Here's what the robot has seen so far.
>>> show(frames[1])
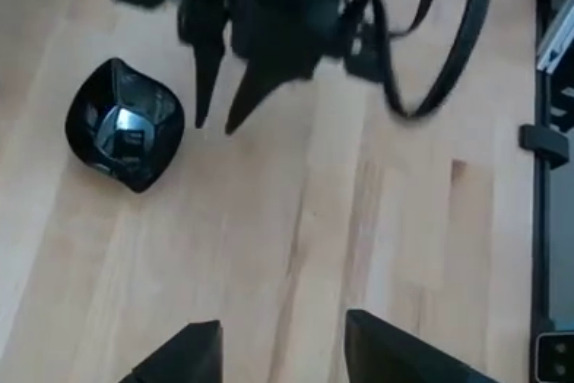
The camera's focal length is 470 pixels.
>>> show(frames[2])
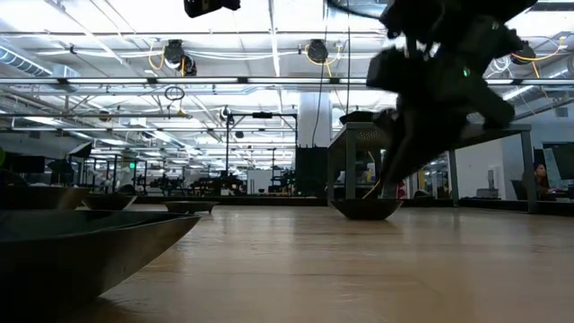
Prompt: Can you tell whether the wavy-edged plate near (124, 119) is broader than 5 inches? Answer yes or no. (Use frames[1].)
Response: no

